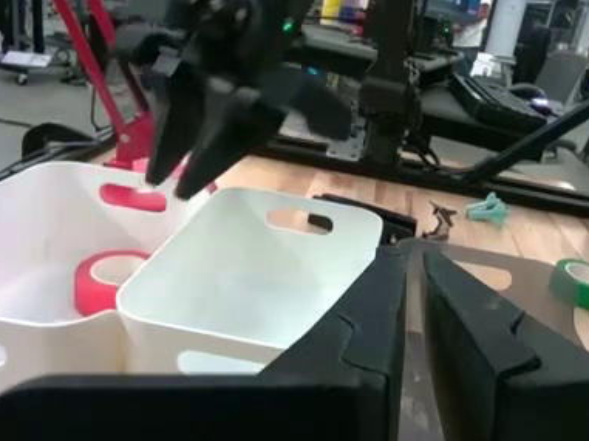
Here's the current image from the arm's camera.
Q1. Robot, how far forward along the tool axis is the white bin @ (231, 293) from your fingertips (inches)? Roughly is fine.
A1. 10 in

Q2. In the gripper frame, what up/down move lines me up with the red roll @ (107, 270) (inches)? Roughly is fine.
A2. down: 5 in

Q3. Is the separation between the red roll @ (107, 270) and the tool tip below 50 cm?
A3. yep

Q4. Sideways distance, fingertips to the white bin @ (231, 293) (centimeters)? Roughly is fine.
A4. left: 13 cm

